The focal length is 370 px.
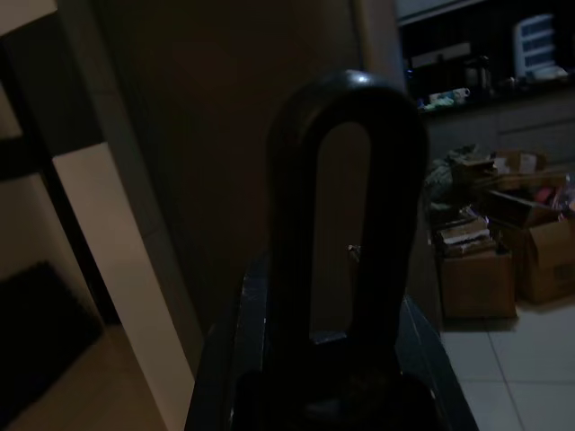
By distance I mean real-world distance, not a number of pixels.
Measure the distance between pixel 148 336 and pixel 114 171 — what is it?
39.8 centimetres

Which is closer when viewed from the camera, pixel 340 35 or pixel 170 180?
pixel 340 35

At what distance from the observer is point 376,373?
7.1cm

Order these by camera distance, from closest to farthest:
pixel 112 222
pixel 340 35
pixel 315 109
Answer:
1. pixel 315 109
2. pixel 340 35
3. pixel 112 222

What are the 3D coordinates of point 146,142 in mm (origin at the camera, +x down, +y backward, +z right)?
(-166, -830, -329)

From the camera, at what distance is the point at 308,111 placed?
0.227ft

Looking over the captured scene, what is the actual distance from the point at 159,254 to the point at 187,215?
10.8 cm

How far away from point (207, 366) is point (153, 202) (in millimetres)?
819

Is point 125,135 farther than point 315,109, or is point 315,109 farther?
point 125,135

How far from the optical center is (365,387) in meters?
0.072

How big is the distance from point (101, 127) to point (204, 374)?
31.50 inches

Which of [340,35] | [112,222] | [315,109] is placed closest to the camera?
[315,109]

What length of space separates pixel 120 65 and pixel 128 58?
0.023m

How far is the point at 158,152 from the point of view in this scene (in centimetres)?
82.6

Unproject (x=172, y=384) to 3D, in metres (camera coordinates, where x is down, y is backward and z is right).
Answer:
(0.422, -0.902, -0.296)

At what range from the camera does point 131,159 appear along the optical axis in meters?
0.797

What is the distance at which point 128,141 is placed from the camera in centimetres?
80.4

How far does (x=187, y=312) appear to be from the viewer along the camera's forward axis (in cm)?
87.3

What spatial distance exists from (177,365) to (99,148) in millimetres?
531

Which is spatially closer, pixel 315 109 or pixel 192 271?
pixel 315 109

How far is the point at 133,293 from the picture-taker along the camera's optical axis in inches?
33.06

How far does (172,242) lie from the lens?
2.841 ft

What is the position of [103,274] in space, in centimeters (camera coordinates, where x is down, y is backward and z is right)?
(13.7, -84.1, -43.4)
